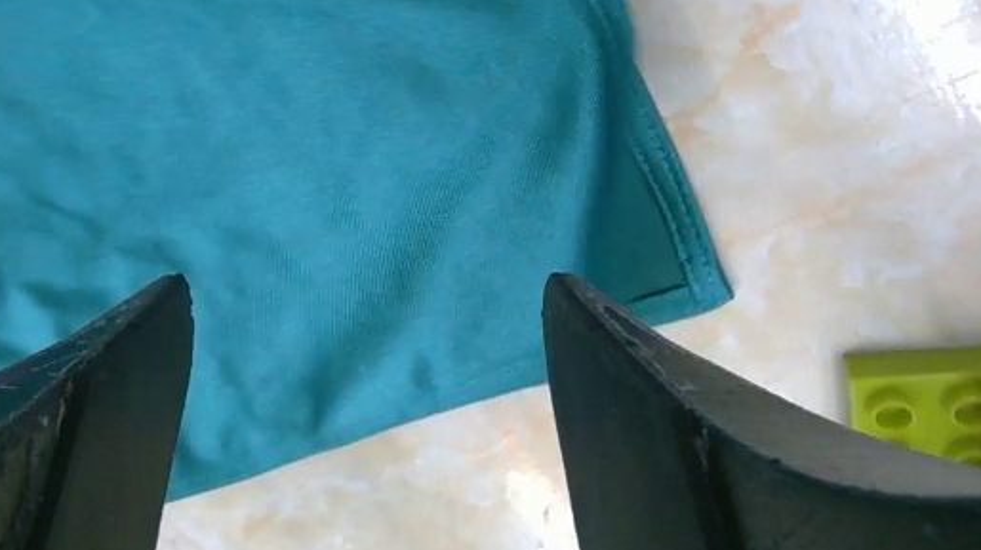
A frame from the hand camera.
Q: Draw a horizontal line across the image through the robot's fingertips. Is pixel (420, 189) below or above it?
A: Above.
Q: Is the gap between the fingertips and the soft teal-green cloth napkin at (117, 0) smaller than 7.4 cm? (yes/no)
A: No.
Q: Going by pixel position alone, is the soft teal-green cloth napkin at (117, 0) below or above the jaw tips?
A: Above.
